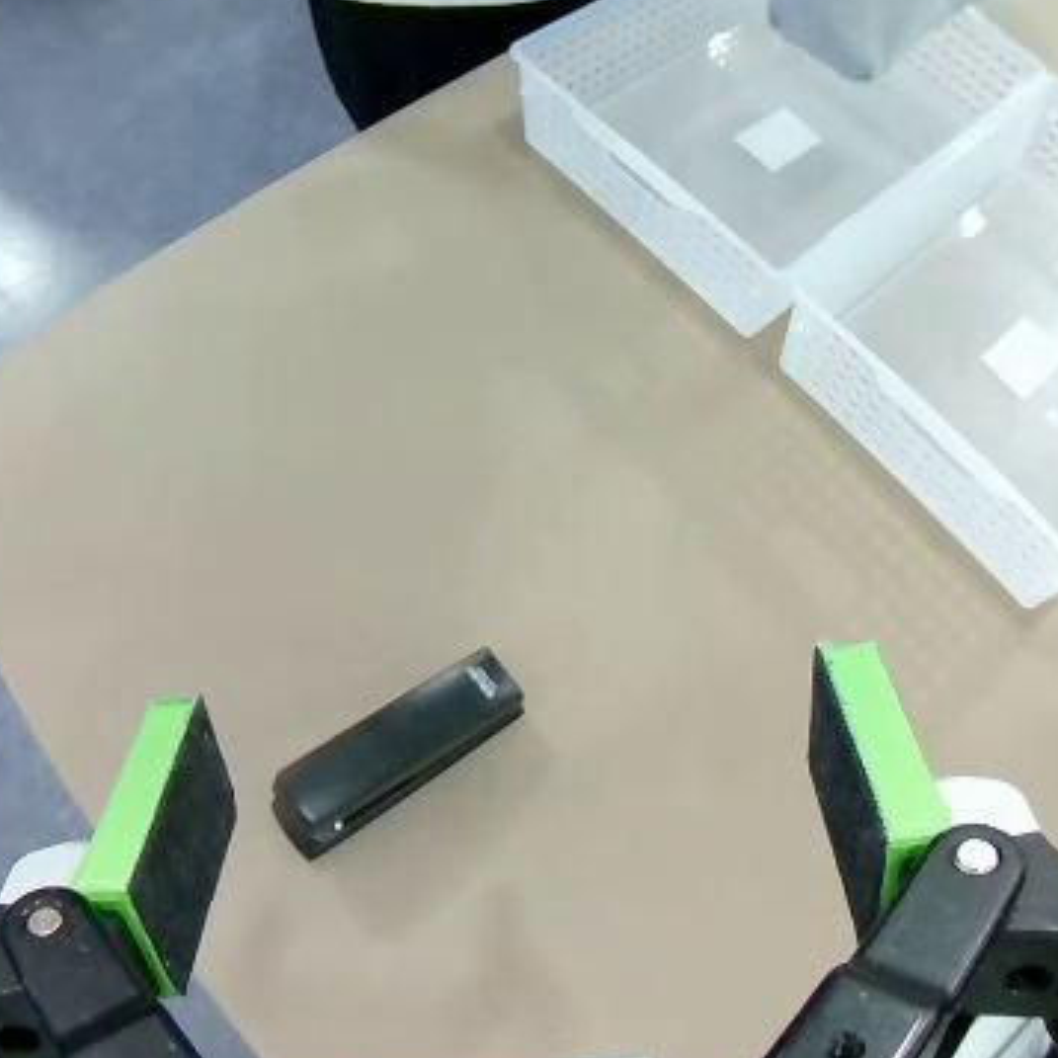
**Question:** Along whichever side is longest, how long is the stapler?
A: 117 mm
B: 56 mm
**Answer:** A

